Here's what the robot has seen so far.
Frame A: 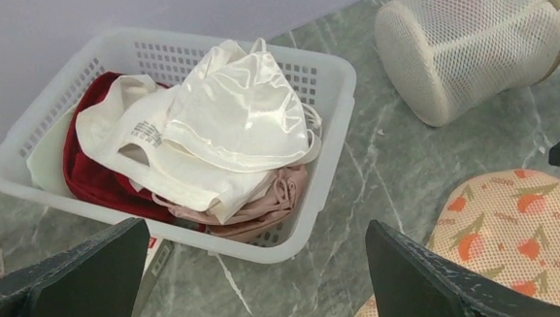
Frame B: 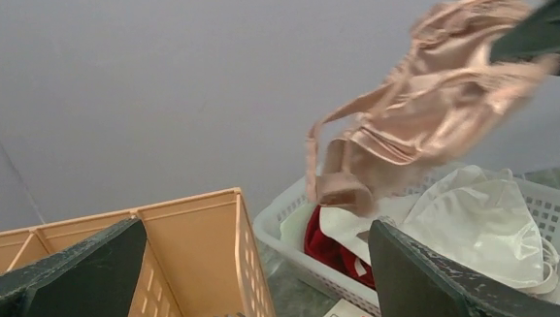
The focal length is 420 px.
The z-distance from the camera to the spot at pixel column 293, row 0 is 0.560 metres.
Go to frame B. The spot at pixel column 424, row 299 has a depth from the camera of 0.095 metres.
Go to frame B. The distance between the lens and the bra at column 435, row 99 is 0.284 metres.
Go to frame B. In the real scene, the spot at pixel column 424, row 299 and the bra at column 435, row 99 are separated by 0.214 metres, point to point.
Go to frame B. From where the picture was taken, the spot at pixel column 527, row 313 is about 0.068 metres away.
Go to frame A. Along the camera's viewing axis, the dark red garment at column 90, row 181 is 0.473 metres out.
